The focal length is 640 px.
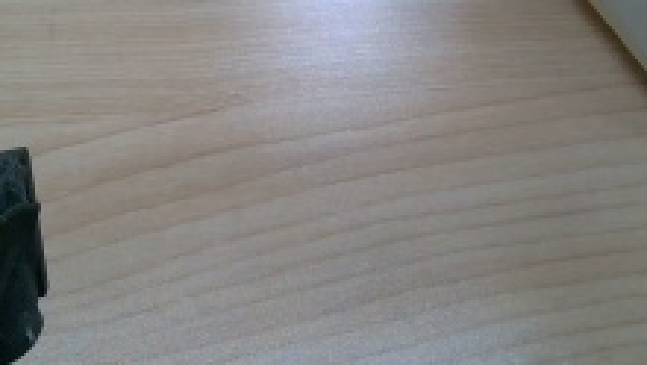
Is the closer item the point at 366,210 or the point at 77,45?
the point at 366,210

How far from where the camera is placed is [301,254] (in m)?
0.136

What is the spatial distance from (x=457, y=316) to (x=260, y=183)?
0.169ft

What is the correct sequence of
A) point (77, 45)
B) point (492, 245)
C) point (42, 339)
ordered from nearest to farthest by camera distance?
point (42, 339), point (492, 245), point (77, 45)

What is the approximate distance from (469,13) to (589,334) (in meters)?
0.105

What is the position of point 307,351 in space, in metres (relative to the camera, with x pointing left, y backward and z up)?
(0.003, -0.122, -0.032)

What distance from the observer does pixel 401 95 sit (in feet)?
0.557

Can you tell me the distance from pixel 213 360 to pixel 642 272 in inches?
3.68

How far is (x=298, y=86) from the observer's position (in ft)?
0.551

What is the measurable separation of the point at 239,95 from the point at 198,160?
24 millimetres

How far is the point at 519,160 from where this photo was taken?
15.9cm

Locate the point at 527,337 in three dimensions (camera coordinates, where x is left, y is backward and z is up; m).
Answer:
(-0.040, -0.129, -0.030)

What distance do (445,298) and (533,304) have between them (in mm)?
18

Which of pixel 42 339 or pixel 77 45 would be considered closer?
pixel 42 339

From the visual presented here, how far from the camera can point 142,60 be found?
168 millimetres

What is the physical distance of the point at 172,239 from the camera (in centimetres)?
13.5

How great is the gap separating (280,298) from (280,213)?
2.1cm

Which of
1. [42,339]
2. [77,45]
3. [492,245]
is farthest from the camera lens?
[77,45]

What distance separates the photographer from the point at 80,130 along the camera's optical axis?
151mm

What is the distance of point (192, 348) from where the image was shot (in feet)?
0.394

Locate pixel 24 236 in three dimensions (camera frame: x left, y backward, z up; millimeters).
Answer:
(37, -78, -7)

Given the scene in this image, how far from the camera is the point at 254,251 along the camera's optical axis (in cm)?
13.5

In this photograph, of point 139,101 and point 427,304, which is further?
point 139,101
